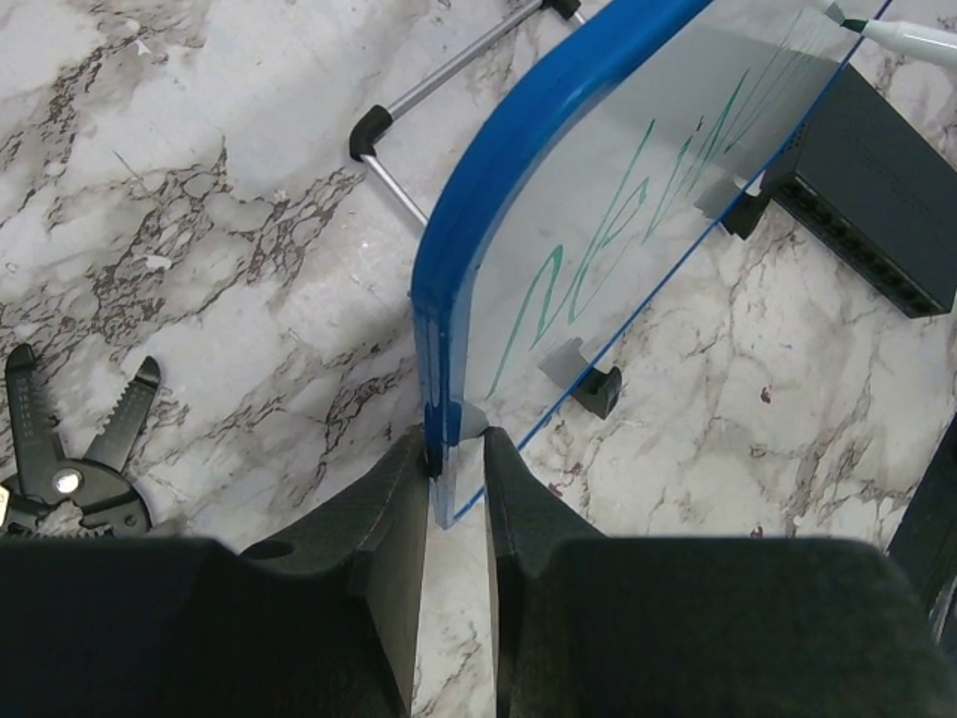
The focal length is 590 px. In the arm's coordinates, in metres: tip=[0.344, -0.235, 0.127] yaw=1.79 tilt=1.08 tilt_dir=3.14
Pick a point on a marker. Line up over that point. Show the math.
Marker: at (932, 45)
Going straight down, the gripper lands at: (370, 449)
Error right in the image ≈ 0.136 m
Error up in the image ≈ 0.117 m
Image right, in the arm's axes = (cos(yaw), sin(yaw)) = (cos(1.79), sin(1.79)) = (-0.217, 0.976)
Image up, in the arm's axes = (-sin(yaw), cos(yaw)) = (-0.976, -0.217)
Move = error right × image right + error up × image up = 0.136 × (-0.217, 0.976) + 0.117 × (-0.976, -0.217) = (-0.144, 0.107) m
Goal = tip + move = (0.344, -0.235) + (-0.144, 0.107) = (0.200, -0.128) m
Distance to move = √((-0.144)² + 0.107²) = 0.179 m
Already lined up (within 0.02 m)? 0.179 ≥ 0.02, so no
